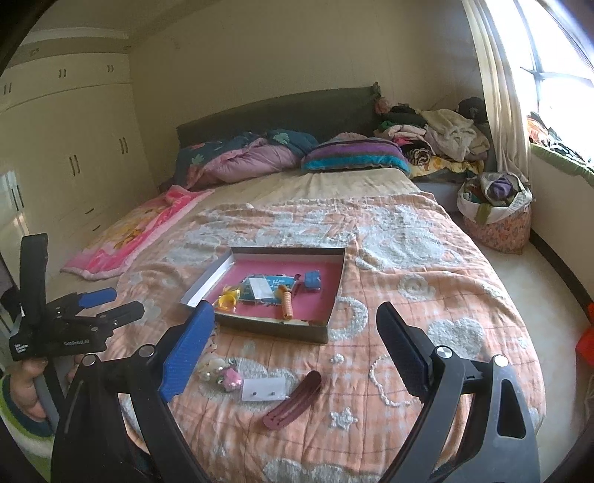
**Which one is deeper in the image, the surface at (175,371) or the surface at (174,214)? Tell me briefly.**
Looks like the surface at (174,214).

**Distance from the surface at (174,214) to the surface at (164,331) in centimetres? Round it. Tell me briefly.**
82 cm

**Please report the distance between the lens and the surface at (255,189). [centimetres] Round it. Tell me briefly.**
122 cm, roughly.

**i need the depth for the surface at (140,360)
[centimetres] Round it. Tell me briefly.**
About 7 cm from the camera.

**What is the direct line distance between the surface at (162,161) and the surface at (140,360) in centimetres? Round it. Answer in a sentence.**
They're about 311 cm apart.

**how far away is the surface at (322,192) from the camera in this shot
[centimetres] Round it. Answer in a sentence.**
The surface at (322,192) sits about 96 cm away.

**Please report the distance between the lens and the surface at (162,161). [centimetres] Round it. Tell me briefly.**
Somewhere near 245 cm.

